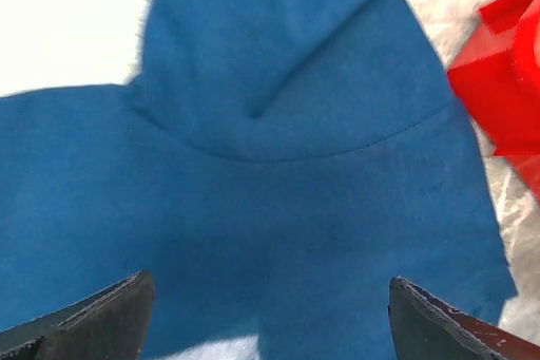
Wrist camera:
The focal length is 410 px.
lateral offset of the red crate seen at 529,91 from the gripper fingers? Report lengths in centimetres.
Right by 12 cm.

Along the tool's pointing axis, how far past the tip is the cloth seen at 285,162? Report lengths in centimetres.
Around 9 cm.

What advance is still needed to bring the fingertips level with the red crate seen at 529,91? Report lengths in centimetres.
Around 9 cm.

